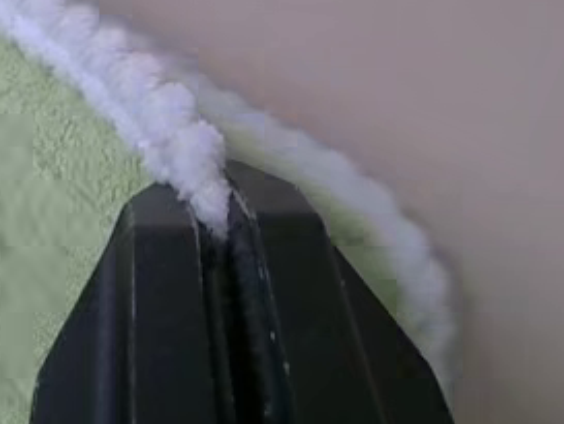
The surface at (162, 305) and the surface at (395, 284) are 0.05m apart.
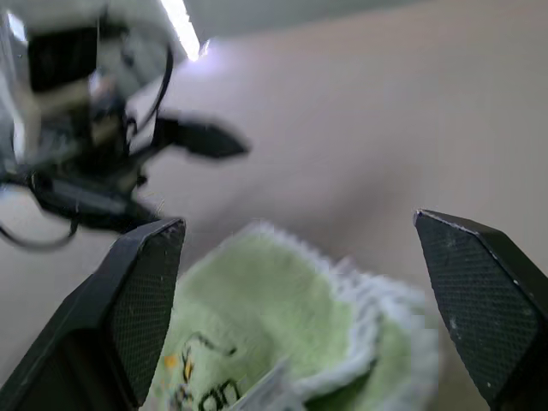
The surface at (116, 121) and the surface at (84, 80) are 0.03m apart.
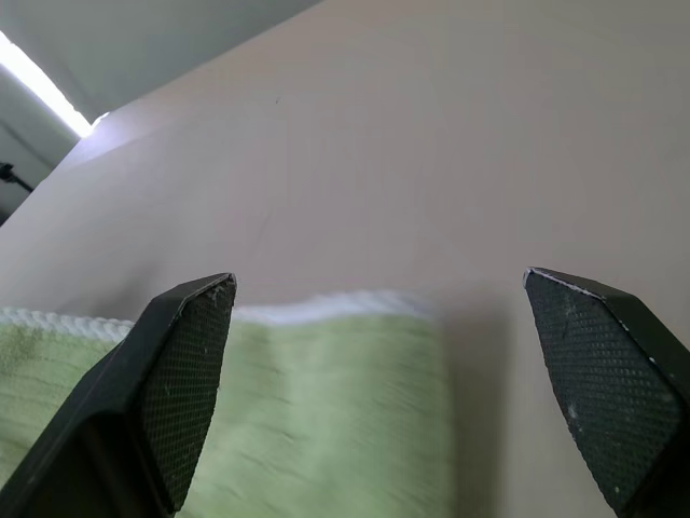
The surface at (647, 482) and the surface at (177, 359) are 0.07m apart.
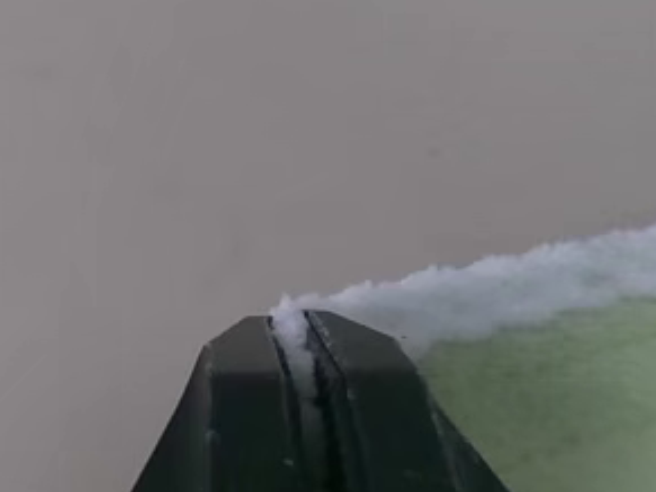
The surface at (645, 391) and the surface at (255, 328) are 0.05m apart.
